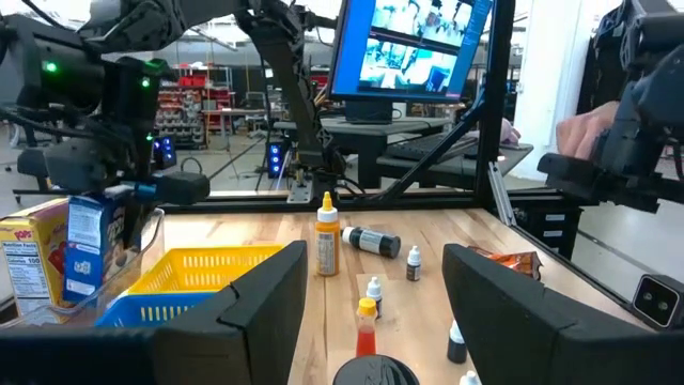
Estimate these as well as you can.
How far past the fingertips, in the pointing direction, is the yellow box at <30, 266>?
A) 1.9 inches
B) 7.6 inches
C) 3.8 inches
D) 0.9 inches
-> B
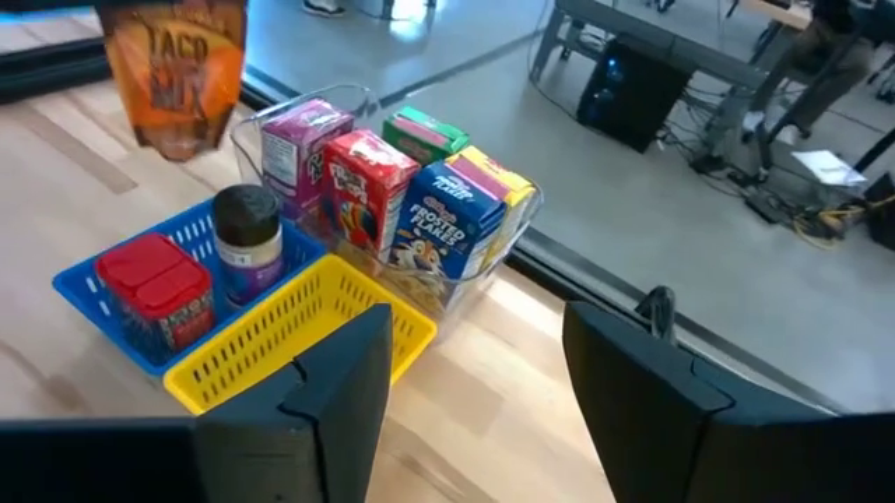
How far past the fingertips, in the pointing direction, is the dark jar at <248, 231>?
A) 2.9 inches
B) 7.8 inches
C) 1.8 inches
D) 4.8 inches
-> B
